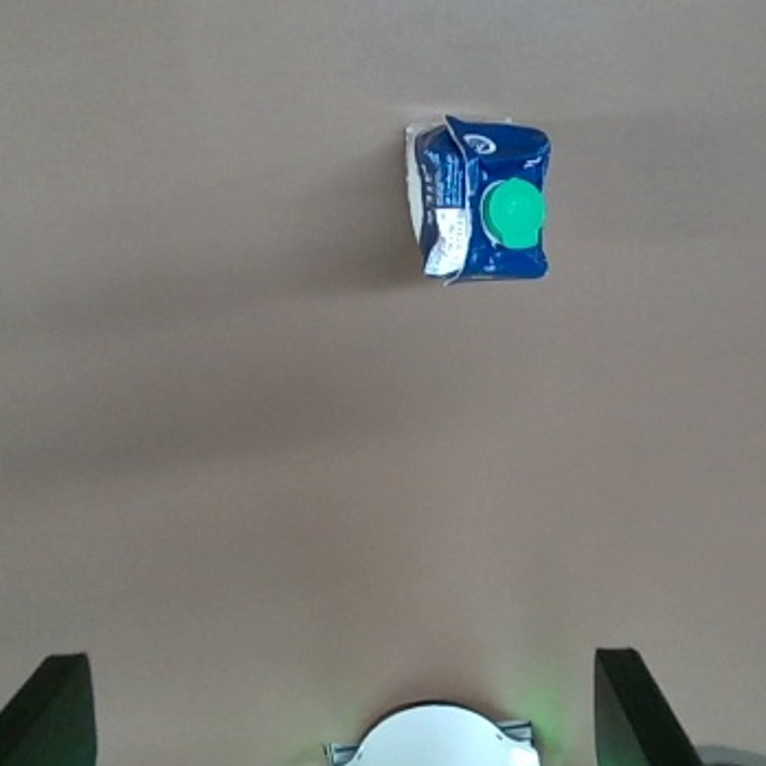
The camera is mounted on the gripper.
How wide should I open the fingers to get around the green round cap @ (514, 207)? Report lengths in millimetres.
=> Around 30 mm across.
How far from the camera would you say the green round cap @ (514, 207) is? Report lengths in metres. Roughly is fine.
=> It's 0.43 m away.
